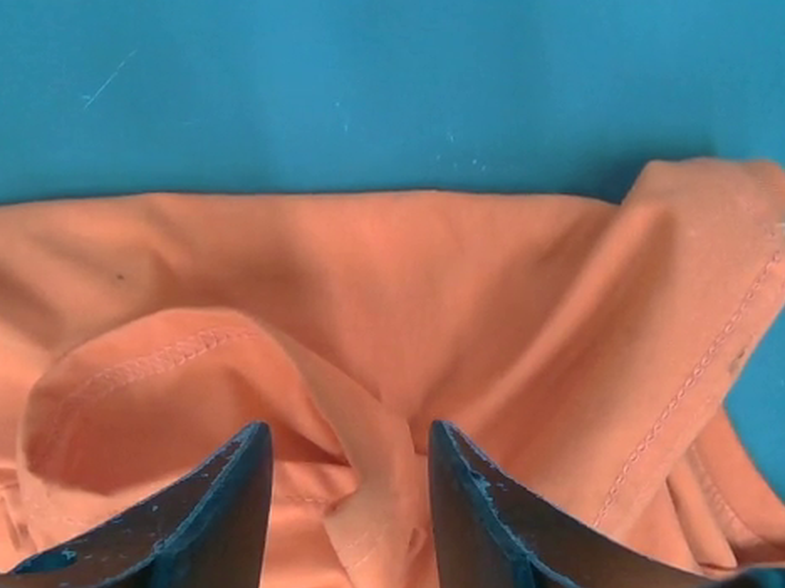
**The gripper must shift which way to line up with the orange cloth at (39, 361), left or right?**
Left, as far as I can tell.

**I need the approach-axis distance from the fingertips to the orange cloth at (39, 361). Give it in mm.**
40 millimeters along the approach axis.

